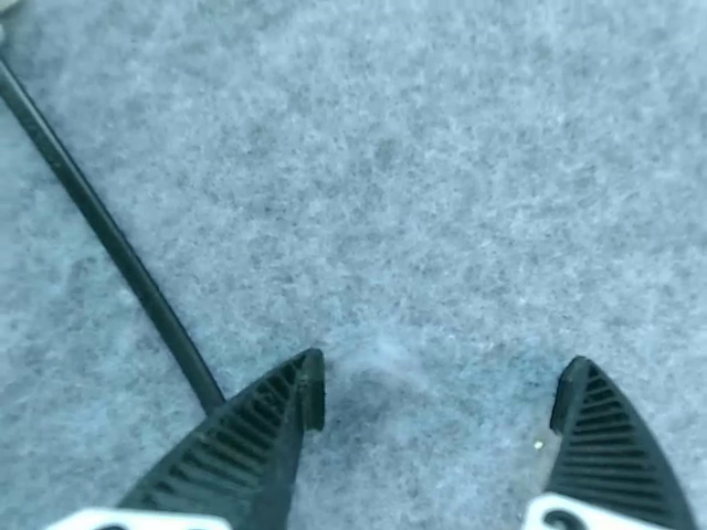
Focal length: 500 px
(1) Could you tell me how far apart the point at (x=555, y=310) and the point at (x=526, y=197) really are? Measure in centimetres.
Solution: 2.8 centimetres
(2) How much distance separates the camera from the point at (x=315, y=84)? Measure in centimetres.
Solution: 11.8 centimetres
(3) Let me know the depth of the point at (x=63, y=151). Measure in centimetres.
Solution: 11.5 centimetres
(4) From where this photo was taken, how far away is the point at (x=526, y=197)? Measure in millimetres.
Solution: 120 millimetres
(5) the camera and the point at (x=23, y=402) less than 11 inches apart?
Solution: Yes
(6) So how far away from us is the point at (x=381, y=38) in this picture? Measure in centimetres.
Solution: 11.8 centimetres
